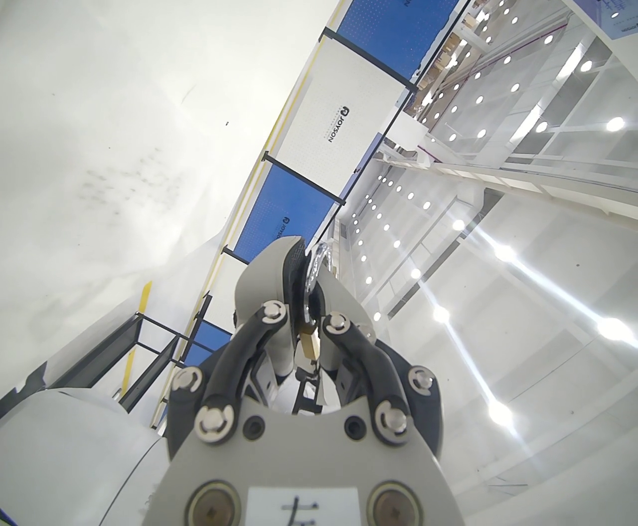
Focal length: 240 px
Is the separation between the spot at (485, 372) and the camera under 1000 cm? yes
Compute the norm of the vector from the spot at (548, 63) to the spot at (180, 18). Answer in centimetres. about 1238 cm
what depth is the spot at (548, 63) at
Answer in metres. about 6.90 m
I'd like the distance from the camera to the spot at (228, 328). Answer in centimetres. about 476 cm
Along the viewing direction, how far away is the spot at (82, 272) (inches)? about 9 in
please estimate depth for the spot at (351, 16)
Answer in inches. about 89 in
